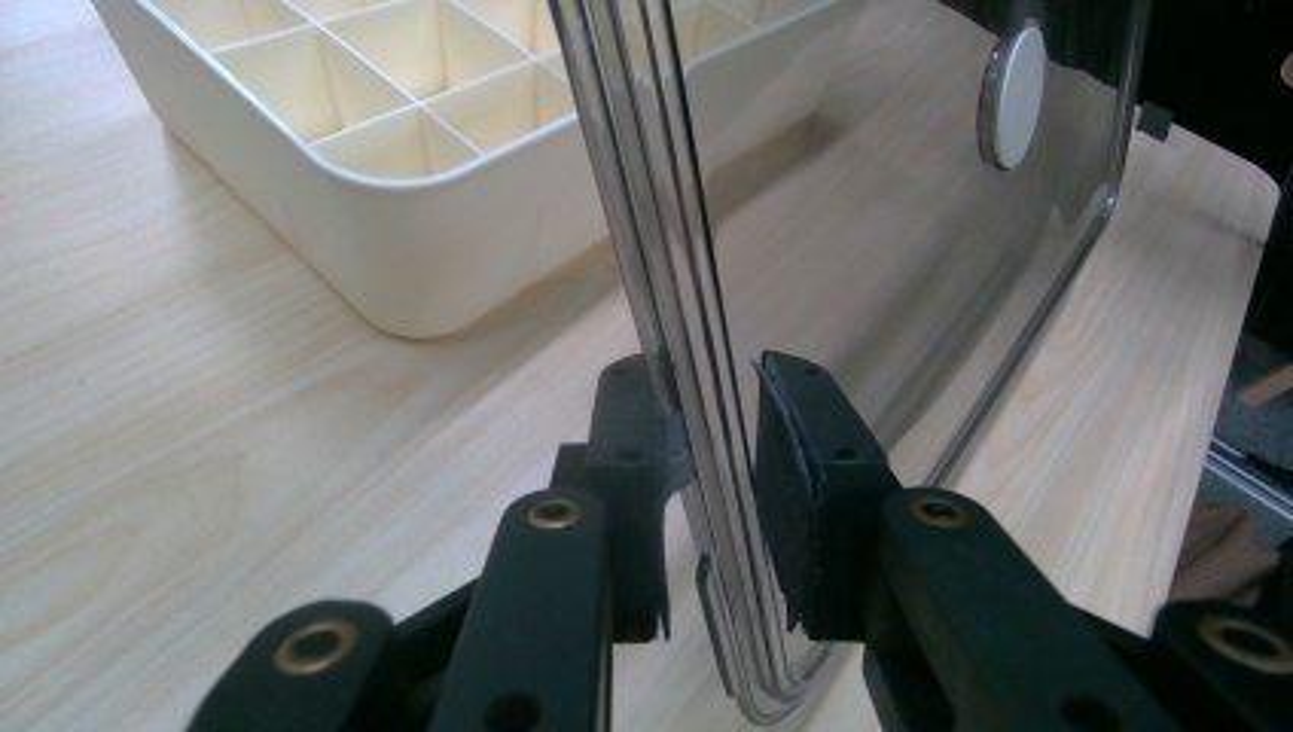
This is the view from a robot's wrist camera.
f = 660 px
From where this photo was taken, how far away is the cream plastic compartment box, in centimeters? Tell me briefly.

The cream plastic compartment box has a depth from the camera of 24.8 centimeters.

